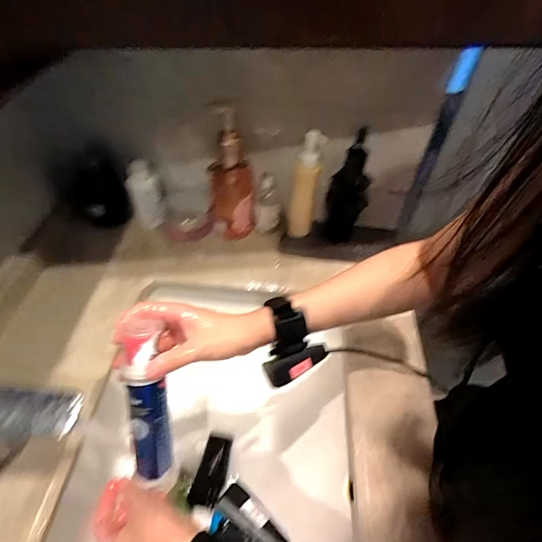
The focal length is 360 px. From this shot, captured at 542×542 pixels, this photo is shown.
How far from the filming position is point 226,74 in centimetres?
52.6

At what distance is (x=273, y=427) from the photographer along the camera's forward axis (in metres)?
0.586

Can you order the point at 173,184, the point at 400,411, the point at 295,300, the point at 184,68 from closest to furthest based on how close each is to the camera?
the point at 295,300 → the point at 400,411 → the point at 184,68 → the point at 173,184

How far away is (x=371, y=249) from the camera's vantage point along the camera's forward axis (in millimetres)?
654

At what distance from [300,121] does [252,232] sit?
194 mm

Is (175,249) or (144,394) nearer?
(144,394)

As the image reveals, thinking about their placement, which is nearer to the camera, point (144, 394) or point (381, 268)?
point (144, 394)

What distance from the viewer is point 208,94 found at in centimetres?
58.2

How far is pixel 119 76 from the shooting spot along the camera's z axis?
553mm

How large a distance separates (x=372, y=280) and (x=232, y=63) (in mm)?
351

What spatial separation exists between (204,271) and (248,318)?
251mm

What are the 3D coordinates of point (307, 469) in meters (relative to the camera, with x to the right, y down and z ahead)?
(0.051, 0.275, 0.502)

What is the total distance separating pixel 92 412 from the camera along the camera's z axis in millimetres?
436

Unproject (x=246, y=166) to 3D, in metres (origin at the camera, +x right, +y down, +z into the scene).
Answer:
(-0.037, -0.160, 0.559)

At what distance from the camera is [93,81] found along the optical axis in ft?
1.906

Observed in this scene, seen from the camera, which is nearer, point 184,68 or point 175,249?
point 184,68

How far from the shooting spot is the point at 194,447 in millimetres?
573

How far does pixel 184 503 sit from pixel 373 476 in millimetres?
303

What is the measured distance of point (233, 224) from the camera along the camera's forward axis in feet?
2.035

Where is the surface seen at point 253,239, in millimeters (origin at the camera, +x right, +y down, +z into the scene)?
(-30, -55, 638)

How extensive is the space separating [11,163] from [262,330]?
46.1 cm

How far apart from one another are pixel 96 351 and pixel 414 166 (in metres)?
0.551

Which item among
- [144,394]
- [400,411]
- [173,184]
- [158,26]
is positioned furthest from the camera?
[173,184]
